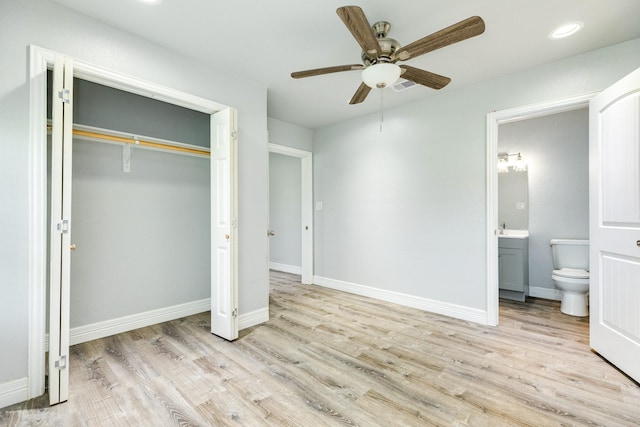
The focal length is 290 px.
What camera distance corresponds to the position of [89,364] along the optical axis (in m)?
2.30

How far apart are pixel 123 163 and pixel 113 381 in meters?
1.98

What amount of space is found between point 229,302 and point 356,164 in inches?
104

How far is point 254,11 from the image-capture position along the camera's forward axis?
2.06 m

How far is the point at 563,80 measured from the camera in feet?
8.88

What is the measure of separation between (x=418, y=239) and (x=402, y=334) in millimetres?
1255

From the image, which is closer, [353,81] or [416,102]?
[353,81]

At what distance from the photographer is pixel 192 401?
1869mm

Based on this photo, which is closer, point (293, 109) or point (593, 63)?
point (593, 63)

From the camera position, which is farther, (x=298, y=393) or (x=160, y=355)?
(x=160, y=355)

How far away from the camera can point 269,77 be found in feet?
10.0

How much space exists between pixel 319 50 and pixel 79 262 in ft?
9.57

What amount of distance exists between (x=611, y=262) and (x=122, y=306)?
4343 mm

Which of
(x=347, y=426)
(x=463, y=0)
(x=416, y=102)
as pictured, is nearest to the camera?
(x=347, y=426)

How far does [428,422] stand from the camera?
1.67 metres

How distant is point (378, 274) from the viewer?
4.11 metres

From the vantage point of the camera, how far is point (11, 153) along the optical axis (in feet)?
5.99

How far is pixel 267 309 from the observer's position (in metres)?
3.28

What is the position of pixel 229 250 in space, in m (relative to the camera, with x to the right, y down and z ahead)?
(-0.85, 0.35, 2.75)

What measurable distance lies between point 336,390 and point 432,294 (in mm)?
2027

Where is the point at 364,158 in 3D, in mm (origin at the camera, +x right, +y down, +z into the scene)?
(644, -796, 4254)

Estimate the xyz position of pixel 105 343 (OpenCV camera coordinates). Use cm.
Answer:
(-196, 119, 268)

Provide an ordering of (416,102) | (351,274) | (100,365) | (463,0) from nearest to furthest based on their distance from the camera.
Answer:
(463,0) < (100,365) < (416,102) < (351,274)
